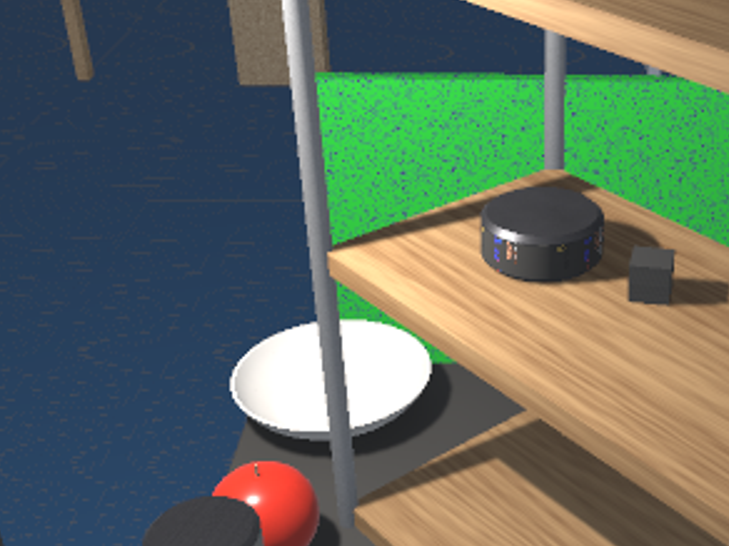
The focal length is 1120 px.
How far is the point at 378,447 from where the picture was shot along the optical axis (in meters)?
1.005

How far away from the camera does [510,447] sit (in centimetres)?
95.8

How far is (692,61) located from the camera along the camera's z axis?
451mm

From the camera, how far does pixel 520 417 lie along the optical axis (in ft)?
3.258

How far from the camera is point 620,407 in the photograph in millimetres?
613

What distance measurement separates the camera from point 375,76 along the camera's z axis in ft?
4.397

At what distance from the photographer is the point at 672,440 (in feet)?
1.915
